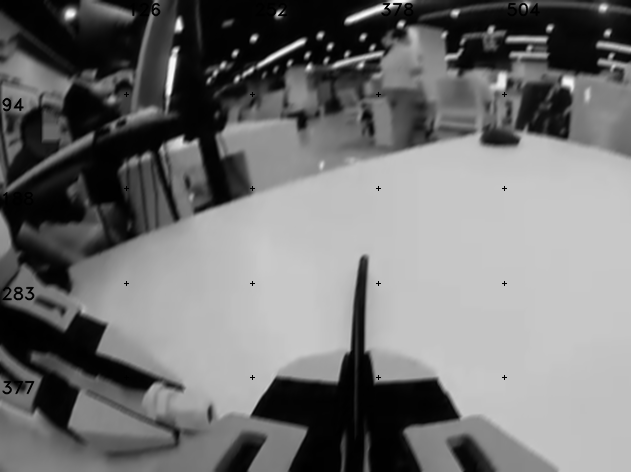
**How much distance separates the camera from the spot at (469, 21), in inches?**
Around 134.5 inches

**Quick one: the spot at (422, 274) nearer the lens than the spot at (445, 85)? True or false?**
True

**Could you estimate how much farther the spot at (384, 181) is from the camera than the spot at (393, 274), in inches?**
Around 7.1 inches

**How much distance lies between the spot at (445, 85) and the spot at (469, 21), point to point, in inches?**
Around 101.4 inches

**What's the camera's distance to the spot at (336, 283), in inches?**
Around 7.6 inches

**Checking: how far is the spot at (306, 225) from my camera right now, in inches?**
Around 11.1 inches

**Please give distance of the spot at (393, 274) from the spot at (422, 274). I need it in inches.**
Around 0.8 inches

